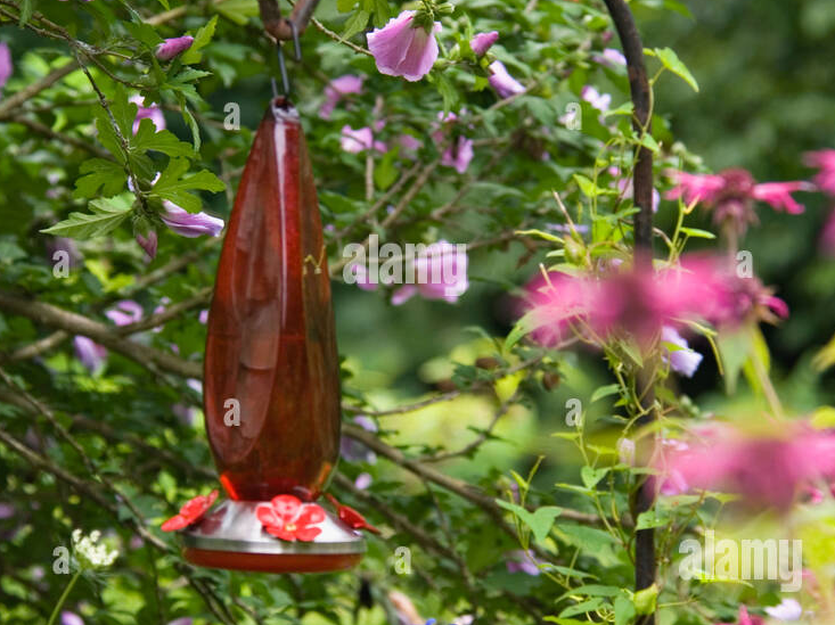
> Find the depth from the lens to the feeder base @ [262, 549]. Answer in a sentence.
The image puts the feeder base @ [262, 549] at a depth of 3.9 ft.
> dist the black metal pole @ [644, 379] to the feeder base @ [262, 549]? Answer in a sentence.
Measured point to point, the black metal pole @ [644, 379] and the feeder base @ [262, 549] are 1.2 ft apart.
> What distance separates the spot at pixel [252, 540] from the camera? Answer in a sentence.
In camera coordinates, the spot at pixel [252, 540] has a depth of 4.0 ft.
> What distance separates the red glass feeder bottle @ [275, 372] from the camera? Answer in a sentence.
The red glass feeder bottle @ [275, 372] is at a depth of 4.0 ft.
